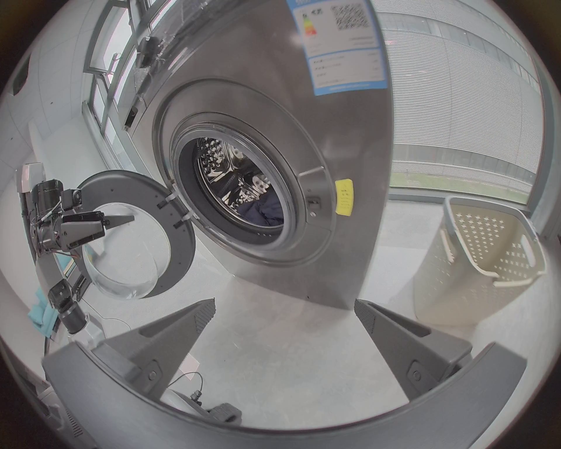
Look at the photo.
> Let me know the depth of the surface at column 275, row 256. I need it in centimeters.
38.9 centimeters.
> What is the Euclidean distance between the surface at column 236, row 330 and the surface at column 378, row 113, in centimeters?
72.8 centimeters.
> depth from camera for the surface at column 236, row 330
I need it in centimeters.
52.1 centimeters.
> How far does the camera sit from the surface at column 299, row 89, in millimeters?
115 millimeters.
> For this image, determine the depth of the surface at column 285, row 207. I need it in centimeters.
24.5 centimeters.
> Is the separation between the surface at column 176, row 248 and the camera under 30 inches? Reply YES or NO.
YES.
